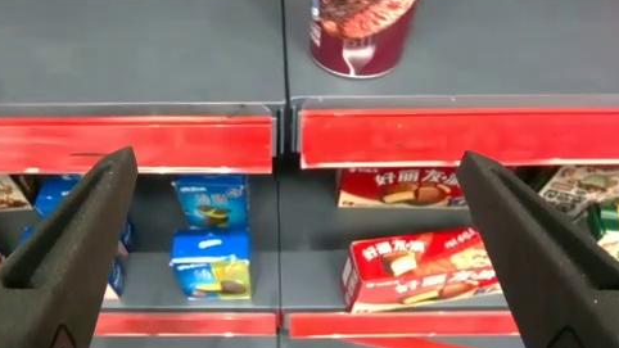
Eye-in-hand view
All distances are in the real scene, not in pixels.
| distance between point column 506, row 130 and point column 179, row 302 | 43 centimeters |
| deeper object, point column 94, row 280 vs point column 90, row 100 | point column 90, row 100 |
| sensor-to-point column 84, row 238 distance | 8 centimeters |
| point column 179, row 302 depth value | 54 centimeters |
| point column 506, row 130 z distance from camera | 29 centimeters |
| viewer distance to point column 248, row 50 | 31 centimeters |
| point column 555, row 89 camera distance | 29 centimeters |
| true distance point column 94, row 280 to point column 248, row 50 | 25 centimeters |
